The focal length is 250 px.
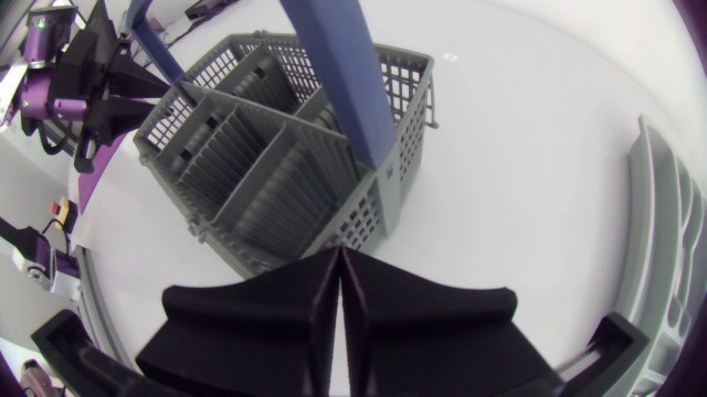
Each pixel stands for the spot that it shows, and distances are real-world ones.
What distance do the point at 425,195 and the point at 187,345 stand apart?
21.0cm

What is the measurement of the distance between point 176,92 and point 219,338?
0.802 ft

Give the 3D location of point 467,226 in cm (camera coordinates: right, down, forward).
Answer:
(10.6, 3.5, 19.3)

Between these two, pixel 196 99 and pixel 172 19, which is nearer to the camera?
pixel 196 99

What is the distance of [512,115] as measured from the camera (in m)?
0.230

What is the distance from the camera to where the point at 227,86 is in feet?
0.627

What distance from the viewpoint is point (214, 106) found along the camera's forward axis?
0.186 meters

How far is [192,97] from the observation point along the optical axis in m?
0.202

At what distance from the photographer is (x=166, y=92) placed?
8.21 inches

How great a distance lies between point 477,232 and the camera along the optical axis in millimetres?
189

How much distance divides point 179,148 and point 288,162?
0.327 feet

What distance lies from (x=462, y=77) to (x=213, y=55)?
288 mm

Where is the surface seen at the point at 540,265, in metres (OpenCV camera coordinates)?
(0.171, 0.069, 0.160)

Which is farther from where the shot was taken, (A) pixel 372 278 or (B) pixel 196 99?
(B) pixel 196 99

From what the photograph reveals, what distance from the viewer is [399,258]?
7.71 inches

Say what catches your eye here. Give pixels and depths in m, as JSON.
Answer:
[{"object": "basket", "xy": [265, 165], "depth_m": 0.156}]

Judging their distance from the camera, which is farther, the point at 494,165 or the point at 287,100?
the point at 287,100

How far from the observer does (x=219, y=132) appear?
0.171m
